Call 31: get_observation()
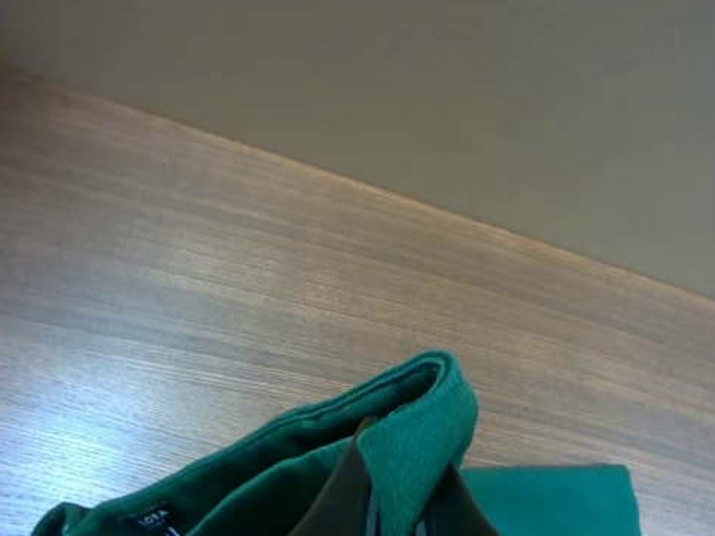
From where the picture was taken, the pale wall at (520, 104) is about 17.3 in away.
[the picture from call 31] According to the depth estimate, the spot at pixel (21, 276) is 17.1 in from the camera.
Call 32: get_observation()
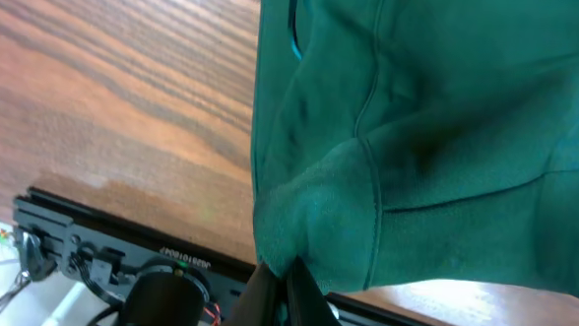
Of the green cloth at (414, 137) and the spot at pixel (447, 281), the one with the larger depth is the spot at pixel (447, 281).
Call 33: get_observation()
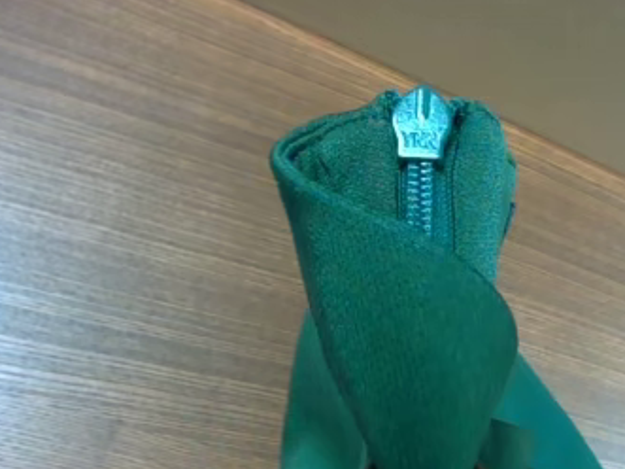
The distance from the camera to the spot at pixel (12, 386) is 13.3 in.
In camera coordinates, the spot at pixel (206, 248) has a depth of 15.1 in.
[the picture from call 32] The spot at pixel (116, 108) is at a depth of 9.2 in.
